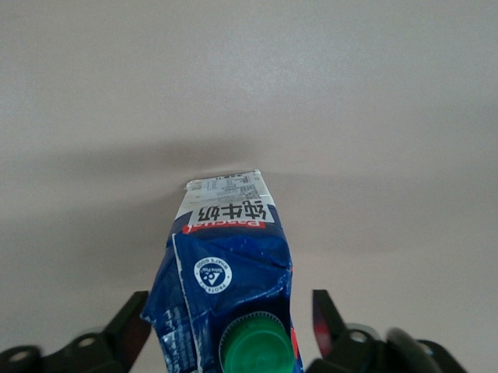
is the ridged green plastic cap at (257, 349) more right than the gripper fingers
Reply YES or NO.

YES

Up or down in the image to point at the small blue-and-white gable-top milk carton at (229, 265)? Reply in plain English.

Up, toward the small blue-and-white gable-top milk carton at (229, 265).

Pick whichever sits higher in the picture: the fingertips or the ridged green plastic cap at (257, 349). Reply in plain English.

In the picture, the fingertips appear higher than the ridged green plastic cap at (257, 349).

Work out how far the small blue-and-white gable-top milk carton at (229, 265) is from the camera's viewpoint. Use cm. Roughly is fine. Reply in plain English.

Roughly 14 cm from the viewpoint.

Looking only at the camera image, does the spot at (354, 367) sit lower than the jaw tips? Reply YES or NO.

YES.

